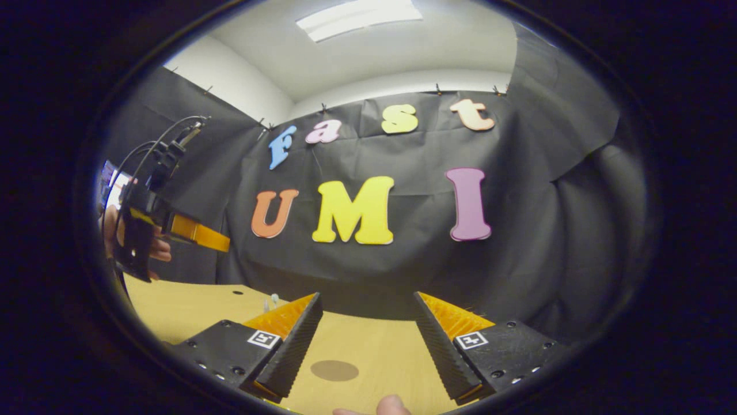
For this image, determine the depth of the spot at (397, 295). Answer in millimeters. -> ~631 mm
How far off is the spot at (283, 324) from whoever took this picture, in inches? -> ~3.5 in
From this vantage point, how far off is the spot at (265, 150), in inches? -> ~49.5 in
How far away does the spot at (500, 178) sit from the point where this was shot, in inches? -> ~23.4 in
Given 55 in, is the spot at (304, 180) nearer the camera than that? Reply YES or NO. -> YES
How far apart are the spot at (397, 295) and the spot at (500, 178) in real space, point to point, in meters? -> ~0.664 m
